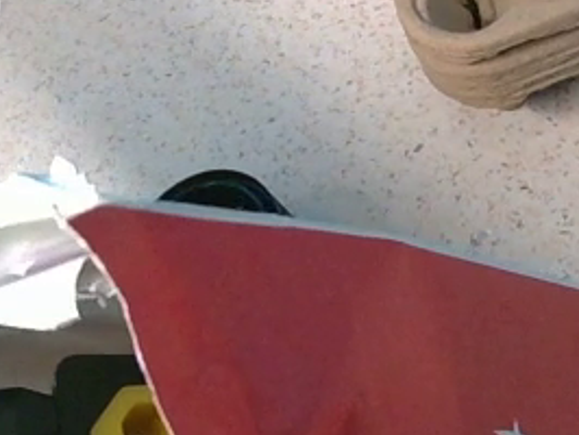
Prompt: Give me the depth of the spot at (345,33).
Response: 0.510m

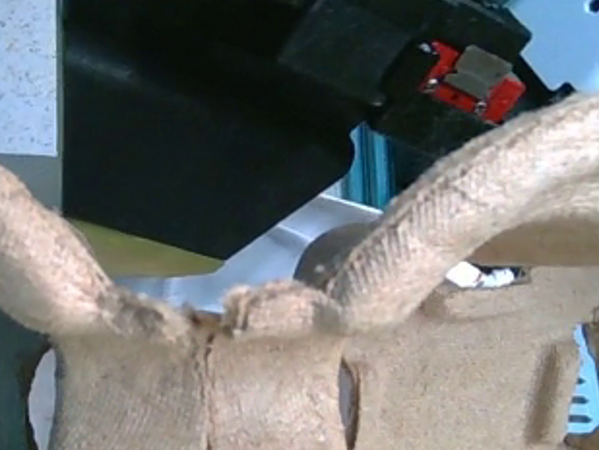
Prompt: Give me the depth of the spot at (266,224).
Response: 0.151m

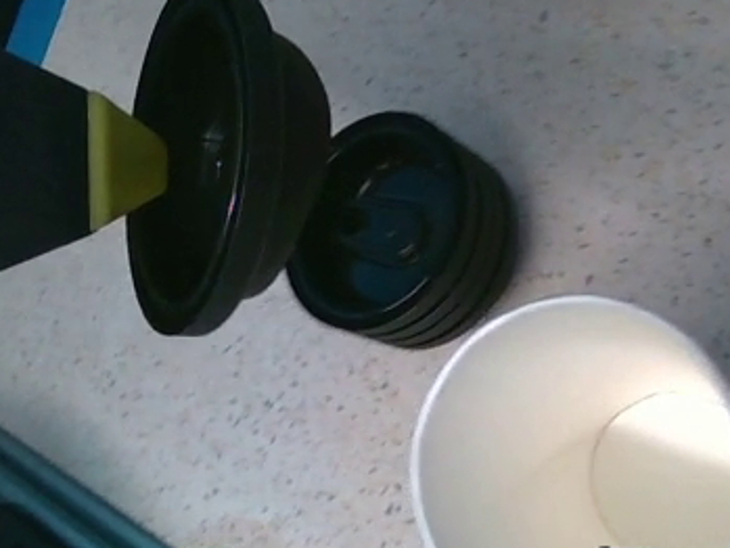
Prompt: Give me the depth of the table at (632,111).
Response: 0.329m

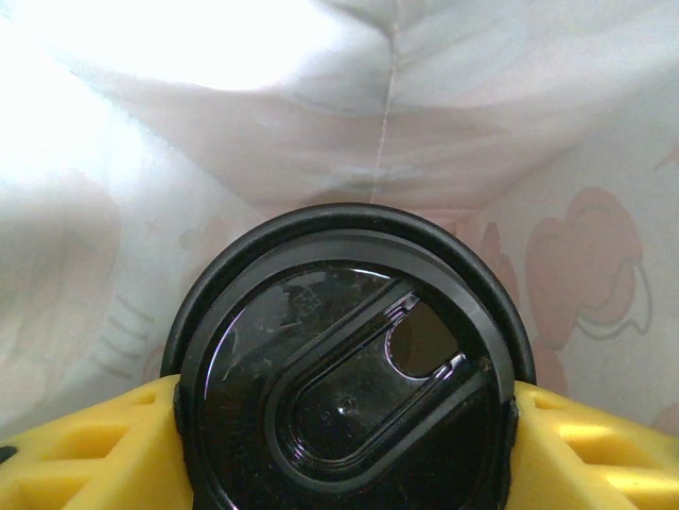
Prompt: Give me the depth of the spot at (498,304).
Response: 0.090m

